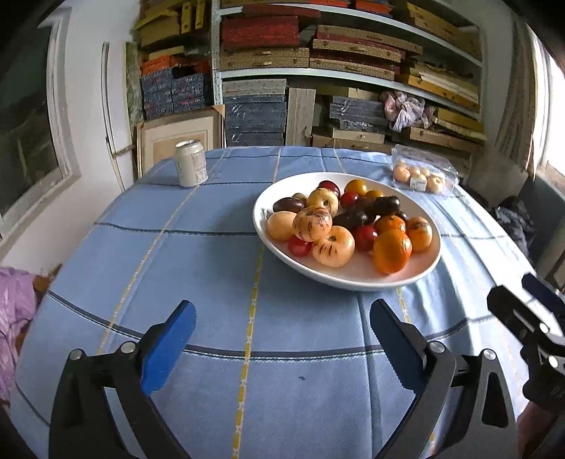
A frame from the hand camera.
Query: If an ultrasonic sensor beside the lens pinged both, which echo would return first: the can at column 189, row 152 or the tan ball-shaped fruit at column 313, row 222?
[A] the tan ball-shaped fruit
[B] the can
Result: [A] the tan ball-shaped fruit
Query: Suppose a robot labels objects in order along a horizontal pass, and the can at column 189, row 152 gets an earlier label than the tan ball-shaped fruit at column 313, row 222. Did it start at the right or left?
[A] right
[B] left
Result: [B] left
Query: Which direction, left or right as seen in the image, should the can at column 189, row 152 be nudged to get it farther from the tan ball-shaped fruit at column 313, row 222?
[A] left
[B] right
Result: [A] left
